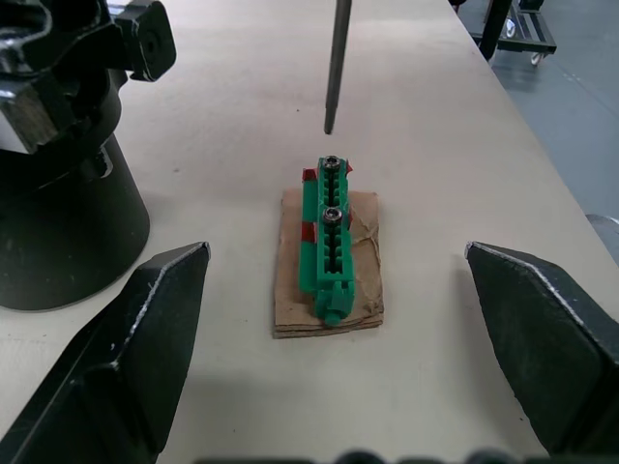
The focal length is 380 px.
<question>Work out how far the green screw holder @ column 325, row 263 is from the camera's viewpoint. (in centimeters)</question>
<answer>The camera is 8.9 centimeters from the green screw holder @ column 325, row 263.</answer>
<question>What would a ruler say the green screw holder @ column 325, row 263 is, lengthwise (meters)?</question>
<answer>It comes to about 0.044 meters.</answer>
